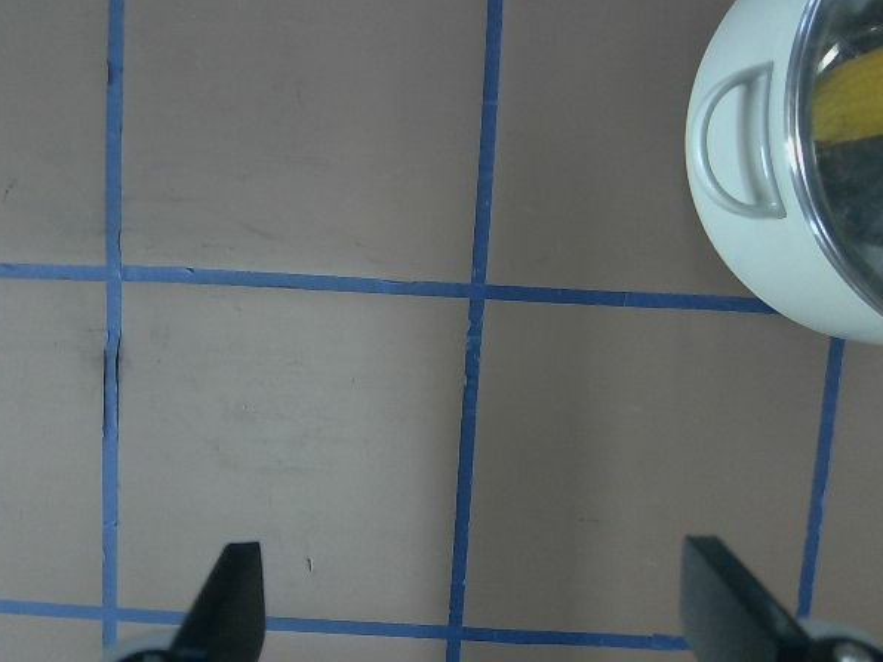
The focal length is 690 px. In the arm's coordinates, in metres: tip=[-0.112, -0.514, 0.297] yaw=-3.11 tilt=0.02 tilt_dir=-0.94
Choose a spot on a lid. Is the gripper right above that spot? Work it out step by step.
Lid: at (834, 80)
Going straight down, the gripper lands at: (438, 357)
Gap right in the image ≈ 0.210 m
Gap up in the image ≈ 0.158 m
Image right, in the arm's axes = (cos(yaw), sin(yaw)) = (cos(-3.11), sin(-3.11)) = (-1.000, -0.032)
Image up, in the arm's axes = (-sin(yaw), cos(yaw)) = (0.032, -1.000)
Move = gap right × image right + gap up × image up = 0.210 × (-1.000, -0.032) + 0.158 × (0.032, -1.000) = (-0.205, -0.165) m
Goal = tip + move = (-0.112, -0.514) + (-0.205, -0.165) = (-0.317, -0.679) m
Distance to move = √((-0.205)² + (-0.165)²) = 0.263 m
Lined up (within 0.02 m)? 0.263 ≥ 0.02, so no
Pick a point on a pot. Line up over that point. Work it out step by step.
Pot: at (785, 105)
Going straight down, the gripper lands at: (438, 357)
Gap right in the image ≈ 0.154 m
Gap up in the image ≈ 0.134 m
Image right, in the arm's axes = (cos(yaw), sin(yaw)) = (cos(-3.11), sin(-3.11)) = (-1.000, -0.032)
Image up, in the arm's axes = (-sin(yaw), cos(yaw)) = (0.032, -1.000)
Move = gap right × image right + gap up × image up = 0.154 × (-1.000, -0.032) + 0.134 × (0.032, -1.000) = (-0.150, -0.139) m
Goal = tip + move = (-0.112, -0.514) + (-0.150, -0.139) = (-0.262, -0.653) m
Distance to move = √((-0.150)² + (-0.139)²) = 0.205 m
Lined up already (within 0.02 m)? 0.205 ≥ 0.02, so no
